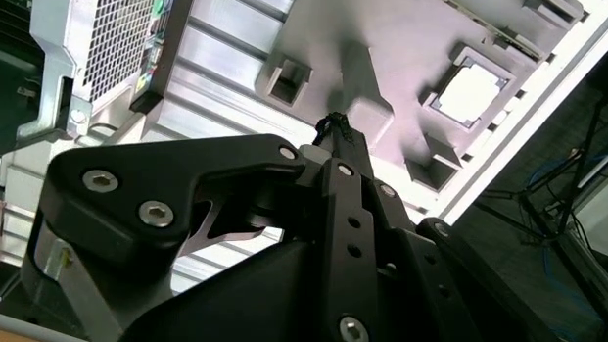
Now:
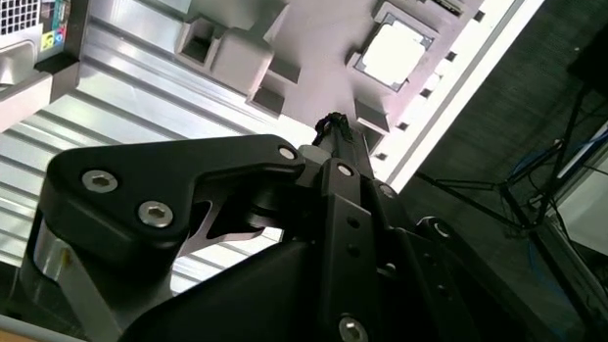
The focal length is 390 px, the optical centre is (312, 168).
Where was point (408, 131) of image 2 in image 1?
[472, 162]
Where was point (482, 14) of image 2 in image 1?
[553, 56]
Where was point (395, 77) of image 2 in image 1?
[468, 115]
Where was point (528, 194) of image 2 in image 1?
[544, 202]
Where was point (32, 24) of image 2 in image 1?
[135, 70]
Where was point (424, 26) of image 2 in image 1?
[500, 69]
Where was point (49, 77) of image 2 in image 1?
[143, 118]
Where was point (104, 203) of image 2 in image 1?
on the gripper
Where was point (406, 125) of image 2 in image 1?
[470, 157]
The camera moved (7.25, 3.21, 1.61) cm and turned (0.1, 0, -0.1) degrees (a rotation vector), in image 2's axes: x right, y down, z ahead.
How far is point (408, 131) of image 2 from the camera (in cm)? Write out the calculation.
In image 1: (472, 162)
Lens distortion: small
Without the rotation = (472, 162) rotated by (-0.1, 0, 0.1) degrees = (472, 163)
Shift in x = 472 - 408 = 64 px
Pixels from centre = 472 - 312 = 160 px
Depth = (focal length · move right - pixels from centre · move ahead) / shift = (390 · 7.25 - 160 · 1.61) / 64 = (2827.5 - 257.6) / 64 = 2569.9 / 64 = 40.2 cm
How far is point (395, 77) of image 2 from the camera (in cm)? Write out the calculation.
In image 1: (468, 115)
Lens distortion: small
Without the rotation = (468, 115) rotated by (-0.1, 0, 0.1) degrees = (468, 116)
Shift in x = 468 - 395 = 73 px
Pixels from centre = 468 - 312 = 156 px
Depth = (focal length · move right - pixels from centre · move ahead) / shift = (390 · 7.25 - 156 · 1.61) / 73 = (2827.5 - 251.16) / 73 = 2576.34 / 73 = 35.3 cm
